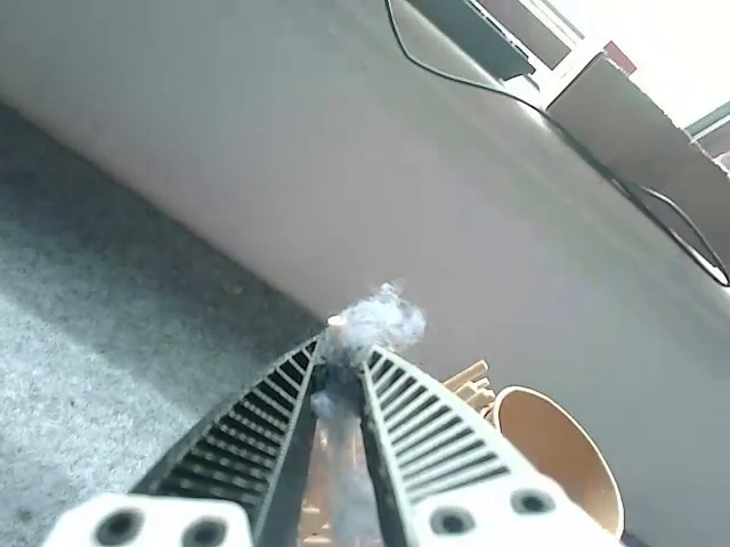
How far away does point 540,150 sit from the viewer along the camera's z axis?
37.6 centimetres

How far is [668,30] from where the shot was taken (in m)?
0.638

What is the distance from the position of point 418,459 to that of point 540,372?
45.5cm

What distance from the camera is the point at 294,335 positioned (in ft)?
1.591

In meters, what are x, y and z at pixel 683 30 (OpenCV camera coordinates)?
(0.391, -0.299, 0.630)

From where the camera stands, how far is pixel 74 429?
310mm

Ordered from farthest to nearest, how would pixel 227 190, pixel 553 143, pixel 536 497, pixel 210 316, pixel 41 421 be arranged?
pixel 227 190 → pixel 210 316 → pixel 553 143 → pixel 41 421 → pixel 536 497

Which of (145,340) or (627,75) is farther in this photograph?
(145,340)

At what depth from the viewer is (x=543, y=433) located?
26.9 centimetres

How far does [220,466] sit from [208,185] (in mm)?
421

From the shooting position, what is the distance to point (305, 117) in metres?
0.431

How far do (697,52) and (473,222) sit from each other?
17.41 inches

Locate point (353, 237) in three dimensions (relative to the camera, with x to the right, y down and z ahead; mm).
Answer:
(-11, -33, 475)

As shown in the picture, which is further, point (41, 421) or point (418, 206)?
point (418, 206)

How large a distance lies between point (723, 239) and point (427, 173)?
22.8cm

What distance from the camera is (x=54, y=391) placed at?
317 millimetres

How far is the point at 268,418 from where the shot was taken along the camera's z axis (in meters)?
0.102

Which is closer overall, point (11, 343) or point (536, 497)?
point (536, 497)

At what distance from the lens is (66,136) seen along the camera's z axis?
0.478 metres

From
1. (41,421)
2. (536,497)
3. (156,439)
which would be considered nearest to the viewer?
(536,497)

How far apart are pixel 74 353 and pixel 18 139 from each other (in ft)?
0.723

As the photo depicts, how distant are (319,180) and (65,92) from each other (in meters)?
0.239

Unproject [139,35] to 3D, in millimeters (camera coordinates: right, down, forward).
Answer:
(-184, -194, 421)
